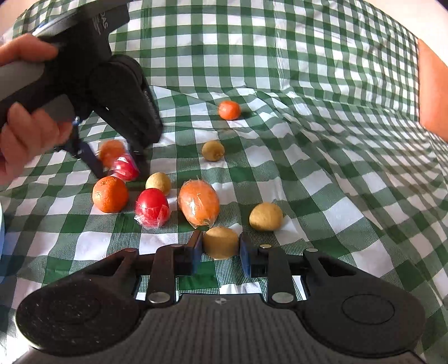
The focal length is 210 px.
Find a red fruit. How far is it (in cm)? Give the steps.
Position in the image: (151, 207)
Opposite edges: (150, 228), (155, 188)
Apparent size = √((155 − 150)² + (228 − 188)²) = 40 px
Real size ≈ 3.4 cm
Distance = focal length × real size ÷ apparent size = 210 × 3.4 ÷ 40 = 17.9 cm
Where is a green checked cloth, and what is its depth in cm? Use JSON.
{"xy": [329, 140], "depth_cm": 30.0}
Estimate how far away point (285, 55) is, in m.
0.432
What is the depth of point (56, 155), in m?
0.253
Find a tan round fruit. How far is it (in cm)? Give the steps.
Position in the image: (220, 242)
Opposite edges: (220, 226), (220, 259)
Apparent size = 259 − 226 = 33 px
Real size ≈ 2.2 cm
Distance = focal length × real size ÷ apparent size = 210 × 2.2 ÷ 33 = 14.0 cm
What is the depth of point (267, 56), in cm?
43.1
